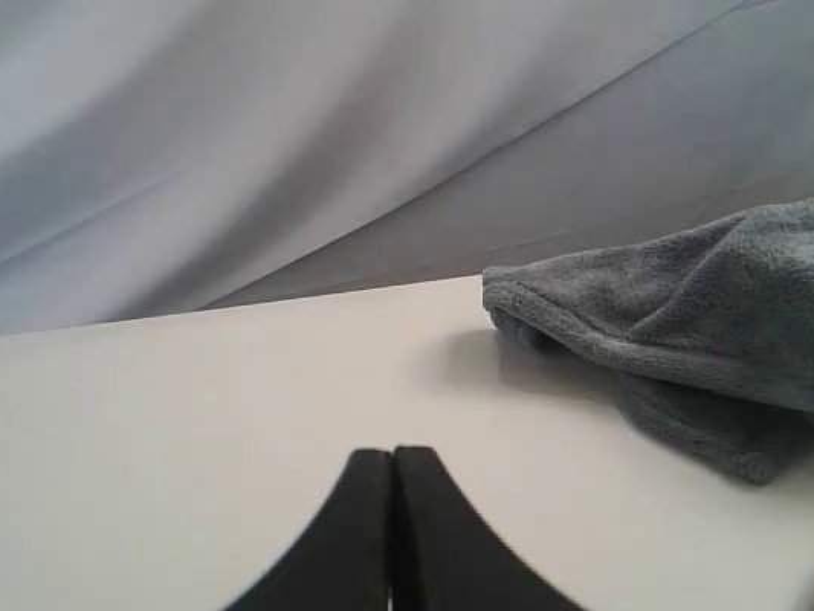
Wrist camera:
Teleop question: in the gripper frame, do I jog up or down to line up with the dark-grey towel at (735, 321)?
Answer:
Shift down.
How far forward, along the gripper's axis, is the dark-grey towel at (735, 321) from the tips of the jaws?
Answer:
Approx. 0.307 metres.
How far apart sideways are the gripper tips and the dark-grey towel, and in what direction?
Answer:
Around 0.198 metres right.
